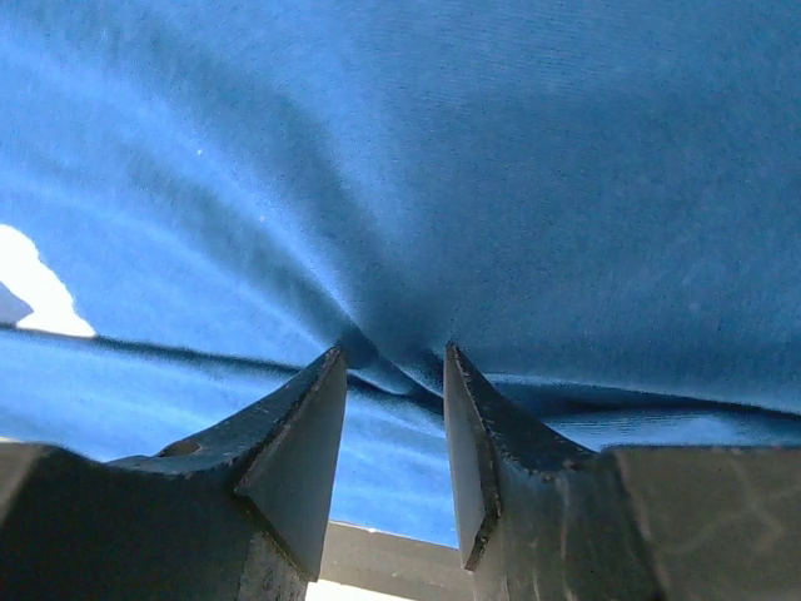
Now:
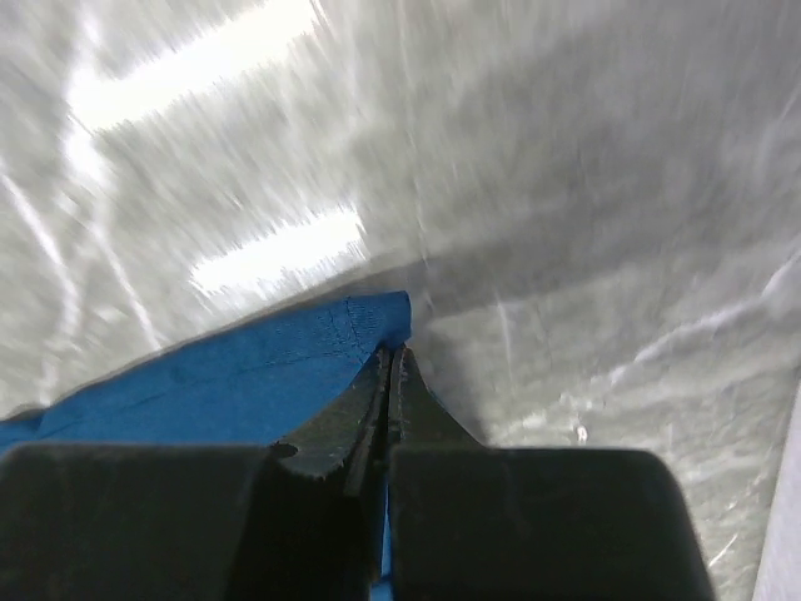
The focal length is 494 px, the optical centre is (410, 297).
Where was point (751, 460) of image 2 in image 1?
out of view
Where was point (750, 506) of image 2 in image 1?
out of view
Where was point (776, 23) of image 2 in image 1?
out of view
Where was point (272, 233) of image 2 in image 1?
out of view
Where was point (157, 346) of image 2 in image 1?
out of view
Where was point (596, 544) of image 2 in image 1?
on the gripper
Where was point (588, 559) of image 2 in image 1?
on the gripper
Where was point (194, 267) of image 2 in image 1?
out of view
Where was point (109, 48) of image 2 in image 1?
out of view
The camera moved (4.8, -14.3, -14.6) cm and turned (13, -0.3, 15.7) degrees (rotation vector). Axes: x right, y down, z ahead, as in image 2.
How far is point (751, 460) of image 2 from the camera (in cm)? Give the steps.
Match in image 1: out of view, so can't triangulate
Estimated depth ≈ 18.7 cm
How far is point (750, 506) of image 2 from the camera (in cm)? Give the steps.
Match in image 1: out of view, so can't triangulate
Estimated depth ≈ 20.3 cm
